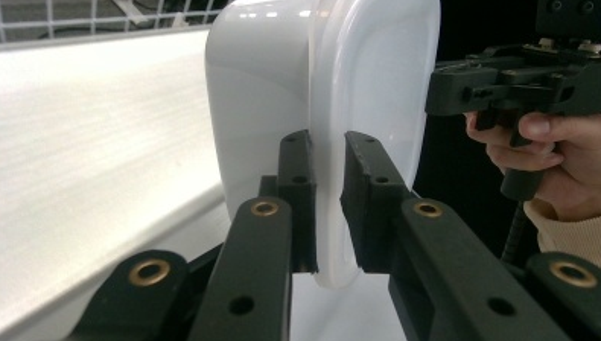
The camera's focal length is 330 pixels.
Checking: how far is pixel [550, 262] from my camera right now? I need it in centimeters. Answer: 6.0 cm
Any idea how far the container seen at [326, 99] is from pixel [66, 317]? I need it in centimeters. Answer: 30.7 cm
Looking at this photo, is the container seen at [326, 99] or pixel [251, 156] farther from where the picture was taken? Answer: pixel [251, 156]
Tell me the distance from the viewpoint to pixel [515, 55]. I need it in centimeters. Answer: 22.2 cm
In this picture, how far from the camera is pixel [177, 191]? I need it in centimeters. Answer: 40.2 cm
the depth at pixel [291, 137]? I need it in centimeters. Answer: 11.3 cm
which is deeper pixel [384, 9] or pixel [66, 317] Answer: pixel [66, 317]
